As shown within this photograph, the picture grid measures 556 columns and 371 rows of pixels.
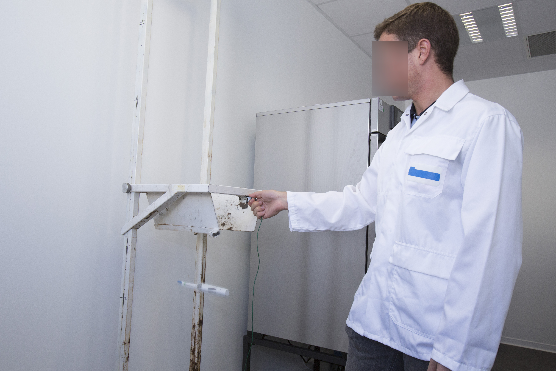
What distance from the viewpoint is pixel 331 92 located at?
117 inches

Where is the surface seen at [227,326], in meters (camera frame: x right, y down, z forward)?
(-0.27, 0.76, 1.94)

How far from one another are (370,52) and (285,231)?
2523 mm

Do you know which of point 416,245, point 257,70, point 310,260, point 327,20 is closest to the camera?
point 416,245

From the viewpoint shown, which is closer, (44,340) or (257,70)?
(44,340)

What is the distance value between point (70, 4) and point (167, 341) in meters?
1.41

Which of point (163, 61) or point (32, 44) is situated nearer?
point (32, 44)

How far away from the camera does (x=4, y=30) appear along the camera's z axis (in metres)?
1.12

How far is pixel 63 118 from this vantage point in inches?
49.9

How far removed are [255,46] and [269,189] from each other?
3.73 feet

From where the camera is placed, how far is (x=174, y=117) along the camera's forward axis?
167cm

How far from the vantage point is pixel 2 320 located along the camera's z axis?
1.12m

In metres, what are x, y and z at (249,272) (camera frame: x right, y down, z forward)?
(-0.16, 0.49, 2.02)

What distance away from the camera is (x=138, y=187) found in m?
1.28

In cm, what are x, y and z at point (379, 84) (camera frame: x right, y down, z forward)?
(30, -30, 107)

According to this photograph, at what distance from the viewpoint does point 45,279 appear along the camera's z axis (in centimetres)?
122

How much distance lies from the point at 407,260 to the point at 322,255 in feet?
3.11

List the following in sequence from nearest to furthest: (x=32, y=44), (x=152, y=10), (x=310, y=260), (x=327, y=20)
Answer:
(x=32, y=44)
(x=152, y=10)
(x=310, y=260)
(x=327, y=20)

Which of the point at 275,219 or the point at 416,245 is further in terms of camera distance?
the point at 275,219

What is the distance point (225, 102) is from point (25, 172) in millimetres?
1029

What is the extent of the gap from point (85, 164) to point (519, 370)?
131 inches

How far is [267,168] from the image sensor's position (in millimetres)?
1993

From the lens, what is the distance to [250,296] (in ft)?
6.55
